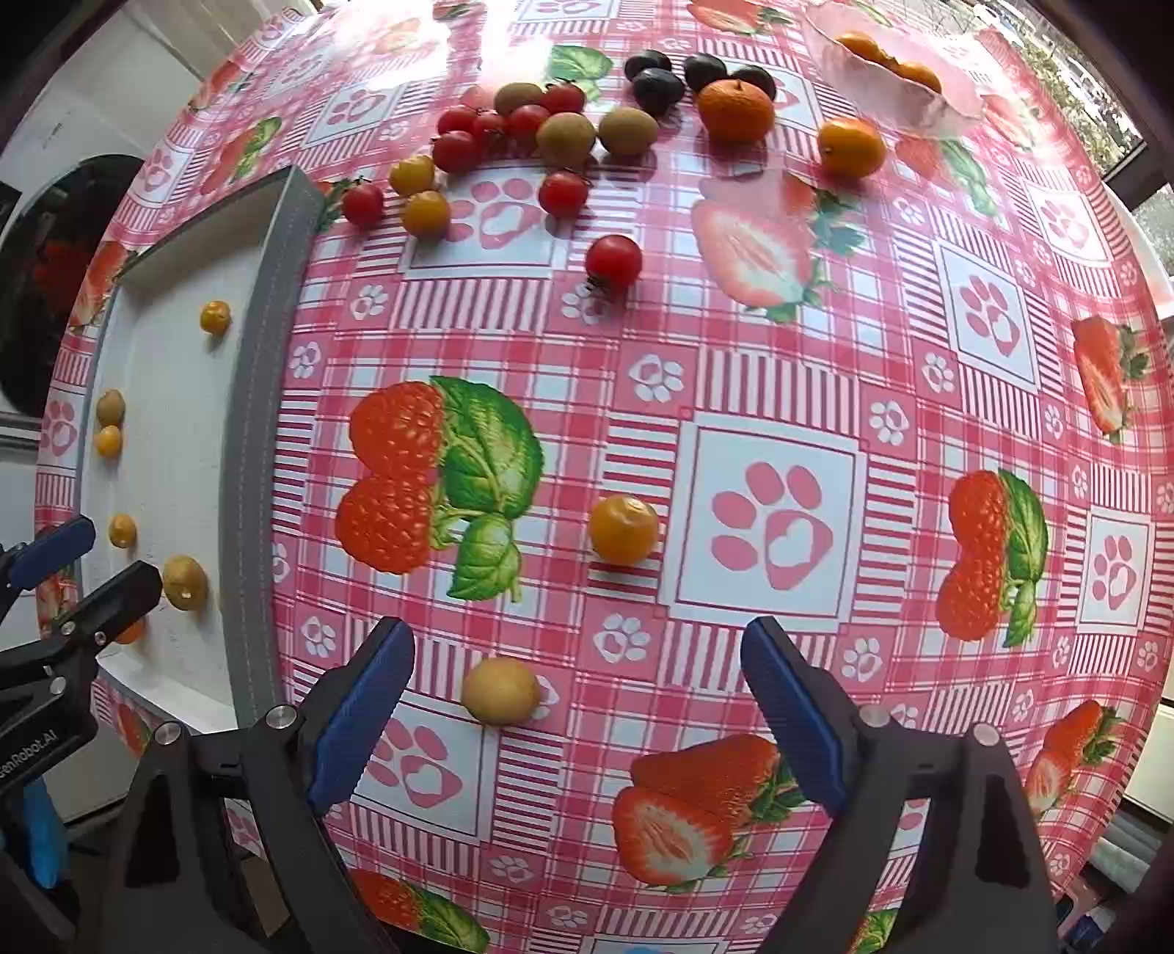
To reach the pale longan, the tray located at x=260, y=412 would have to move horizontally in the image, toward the right.
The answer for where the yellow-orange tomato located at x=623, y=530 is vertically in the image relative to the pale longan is up.
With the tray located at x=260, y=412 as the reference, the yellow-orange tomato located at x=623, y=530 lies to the right in the picture.
